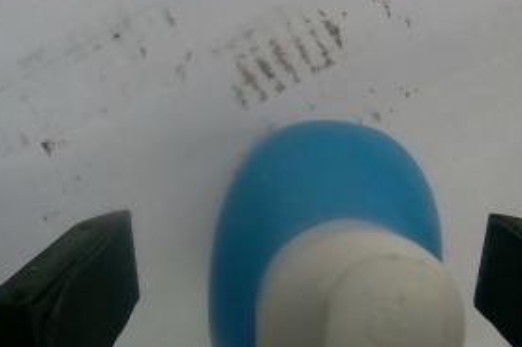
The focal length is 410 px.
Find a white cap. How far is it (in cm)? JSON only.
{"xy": [359, 310], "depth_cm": 5.4}
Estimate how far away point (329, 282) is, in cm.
5.7
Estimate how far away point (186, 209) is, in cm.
24.7
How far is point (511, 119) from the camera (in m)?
0.25
